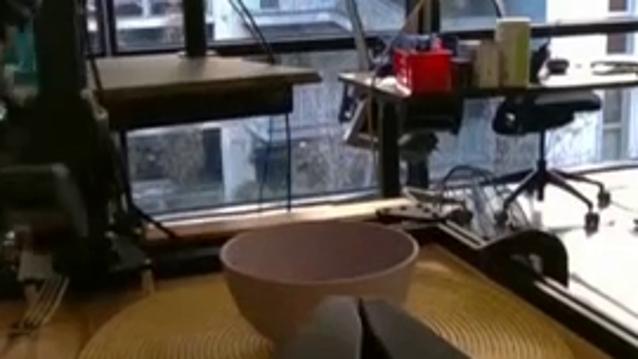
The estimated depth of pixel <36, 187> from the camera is 0.37 metres.
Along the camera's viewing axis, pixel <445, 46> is 2.57 metres out.
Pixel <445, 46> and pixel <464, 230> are 1.84 metres apart.
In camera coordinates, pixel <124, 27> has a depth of 3.09 metres.
